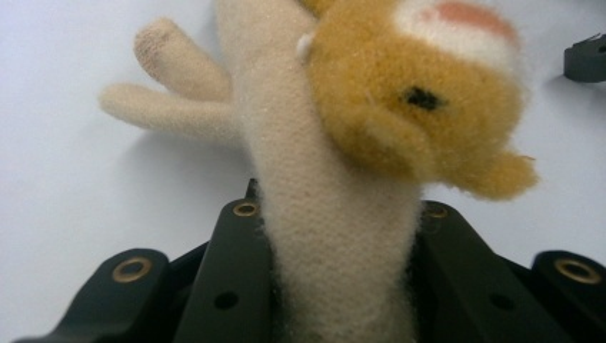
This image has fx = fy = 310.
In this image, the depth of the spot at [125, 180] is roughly 126 millimetres.
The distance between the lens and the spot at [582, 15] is 163 millimetres.
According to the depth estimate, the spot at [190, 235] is 121 millimetres from the camera.
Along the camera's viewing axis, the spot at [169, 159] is 129 millimetres out.
